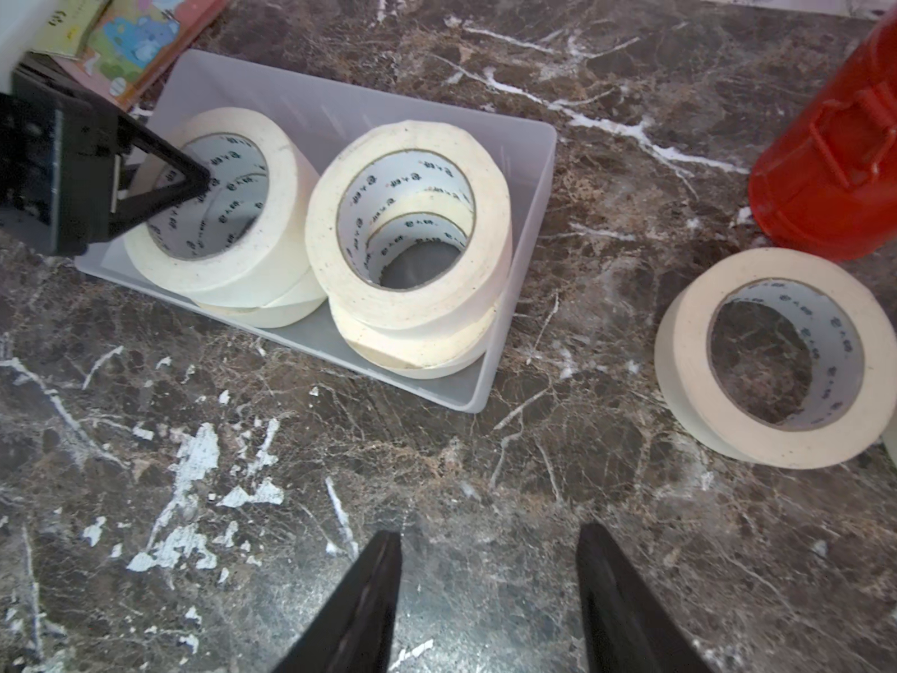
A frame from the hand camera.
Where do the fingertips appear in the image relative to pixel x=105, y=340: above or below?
The fingertips appear below pixel x=105, y=340 in the image.
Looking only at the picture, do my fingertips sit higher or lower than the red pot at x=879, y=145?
In the picture, the fingertips appear lower than the red pot at x=879, y=145.
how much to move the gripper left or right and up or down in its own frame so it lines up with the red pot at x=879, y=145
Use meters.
To line the gripper up with the red pot at x=879, y=145 in its own frame, it should move 0.184 meters to the right and 0.084 meters up.
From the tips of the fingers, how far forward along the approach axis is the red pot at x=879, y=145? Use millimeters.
Around 133 millimeters to go.
